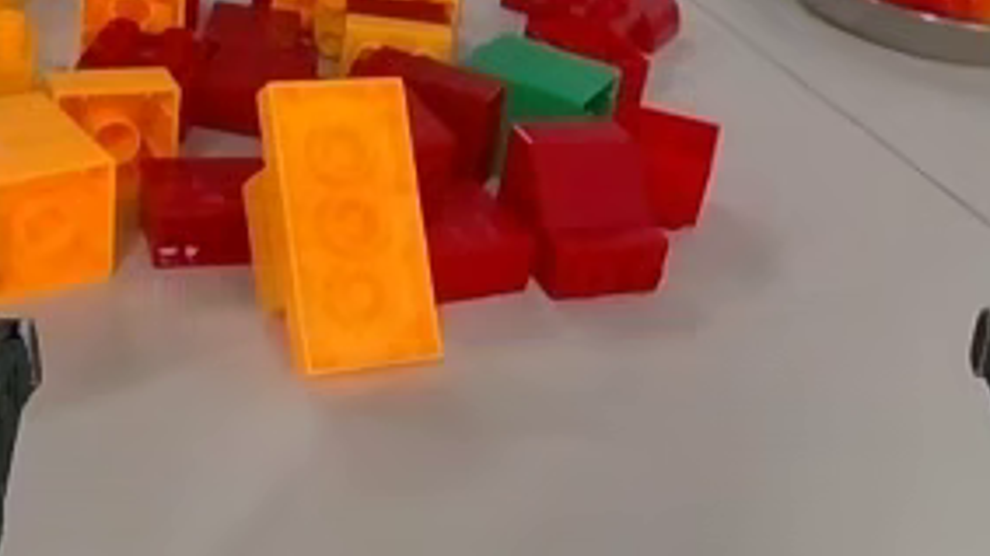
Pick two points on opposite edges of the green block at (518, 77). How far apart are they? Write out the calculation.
Physical span ≈ 4.5 cm
Edges: (462, 57), (610, 111)
Span in pixels = √((610 - 462)² + (111 - 57)²) = 158 px
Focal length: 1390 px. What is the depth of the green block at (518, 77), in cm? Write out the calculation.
Distance = focal length · physical span / span in pixels = 1390 · 4.5 / 158 = 39.6 cm
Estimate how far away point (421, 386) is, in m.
0.312
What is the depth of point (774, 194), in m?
0.425
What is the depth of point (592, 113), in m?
0.400
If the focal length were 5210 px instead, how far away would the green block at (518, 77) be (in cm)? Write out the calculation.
Distance = focal length · physical span / span in pixels = 5210 · 4.5 / 158 = 148.4 cm
